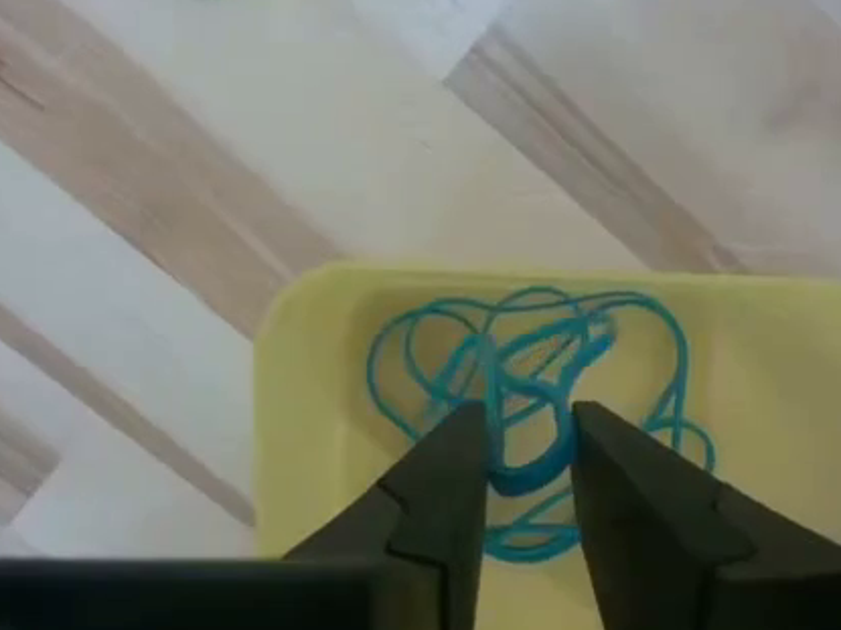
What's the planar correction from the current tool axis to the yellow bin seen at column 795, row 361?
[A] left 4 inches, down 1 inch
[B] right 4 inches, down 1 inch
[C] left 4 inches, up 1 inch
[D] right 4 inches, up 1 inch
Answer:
B
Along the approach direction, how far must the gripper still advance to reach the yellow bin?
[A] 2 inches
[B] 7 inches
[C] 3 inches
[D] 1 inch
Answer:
C
